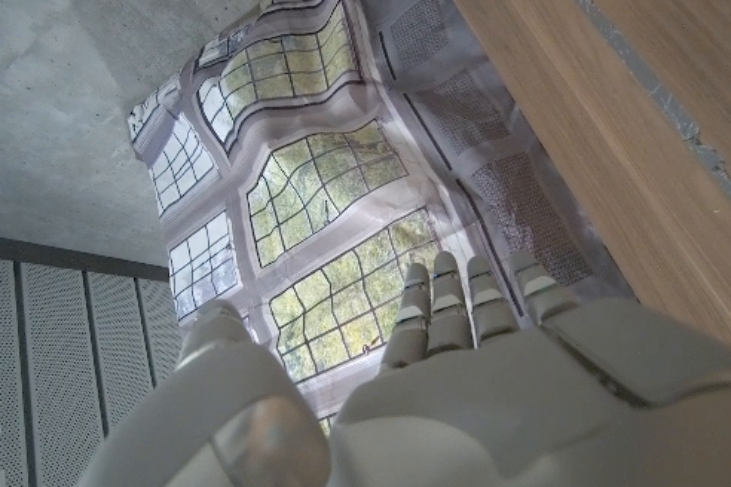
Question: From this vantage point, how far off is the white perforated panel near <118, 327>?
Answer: around 135.2 centimetres

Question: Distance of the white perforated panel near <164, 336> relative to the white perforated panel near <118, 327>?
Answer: around 18.6 centimetres

